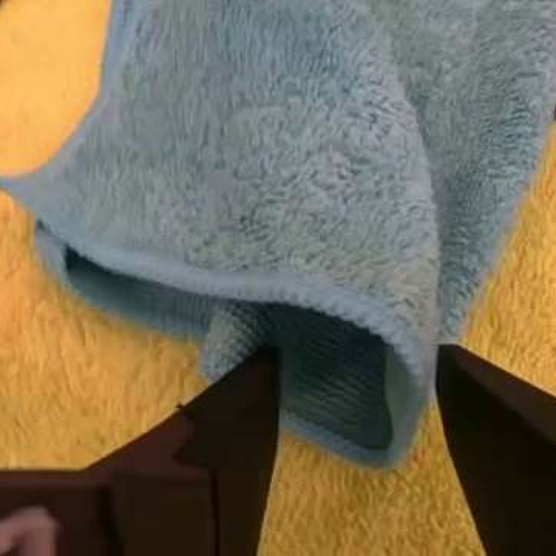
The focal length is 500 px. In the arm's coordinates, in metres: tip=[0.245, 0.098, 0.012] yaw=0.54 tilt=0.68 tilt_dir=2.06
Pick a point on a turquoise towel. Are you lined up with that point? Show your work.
Turquoise towel: pixel (274, 195)
Where the gripper would land if it went straight down: (356, 366)
Gap right in the image ~ -0.018 m
Gap up in the image ~ 0.034 m
Image right, in the arm's axes = (cos(yaw), sin(yaw)) = (cos(0.54), sin(0.54)) = (0.858, 0.514)
Image up, in the arm's axes = (-sin(yaw), cos(yaw)) = (-0.514, 0.858)
Move = gap right * image right + gap up * image up = -0.018 * (0.858, 0.514) + 0.034 * (-0.514, 0.858) = (-0.033, 0.020) m
New position = tip + move = (0.245, 0.098) + (-0.033, 0.020) = (0.212, 0.118) m
Length of the move = sqrt((-0.033)**2 + 0.020**2) = 0.039 m
Lined up (within 0.02 m)? 0.039 >= 0.02, so no
